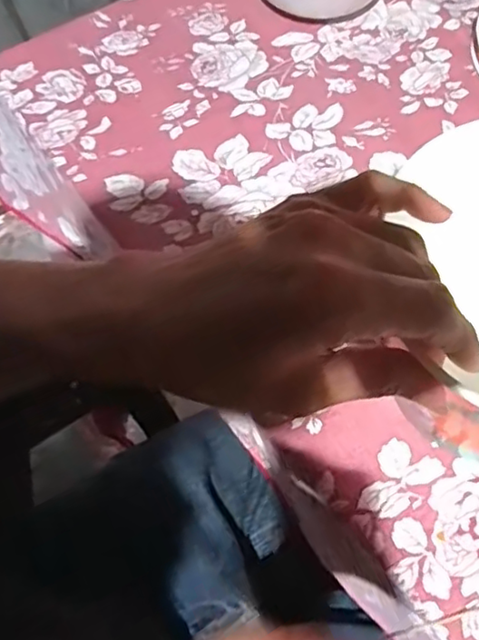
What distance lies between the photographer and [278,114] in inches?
18.85

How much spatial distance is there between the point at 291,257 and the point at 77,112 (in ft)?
1.164

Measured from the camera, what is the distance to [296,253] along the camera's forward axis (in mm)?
217

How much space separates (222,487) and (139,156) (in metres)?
0.306

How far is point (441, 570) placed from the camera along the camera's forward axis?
13.04 inches

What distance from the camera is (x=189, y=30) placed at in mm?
531

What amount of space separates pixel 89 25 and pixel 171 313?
417 mm

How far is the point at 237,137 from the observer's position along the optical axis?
18.54 inches

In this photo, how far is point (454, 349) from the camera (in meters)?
0.232

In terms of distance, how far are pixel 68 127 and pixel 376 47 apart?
269 millimetres

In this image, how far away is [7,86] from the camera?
52.2cm

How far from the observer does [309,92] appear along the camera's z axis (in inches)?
19.22

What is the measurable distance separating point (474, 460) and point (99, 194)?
1.049ft

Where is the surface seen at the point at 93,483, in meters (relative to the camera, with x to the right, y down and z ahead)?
(-0.125, 0.142, 0.601)

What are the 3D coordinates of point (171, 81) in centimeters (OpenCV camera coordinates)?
(-5.5, -20.3, 50.7)

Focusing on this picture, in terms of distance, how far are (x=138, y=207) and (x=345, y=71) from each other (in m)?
0.210

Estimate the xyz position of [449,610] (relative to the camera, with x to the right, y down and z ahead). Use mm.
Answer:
(112, 150, 323)

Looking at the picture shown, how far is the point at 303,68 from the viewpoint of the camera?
19.68 inches
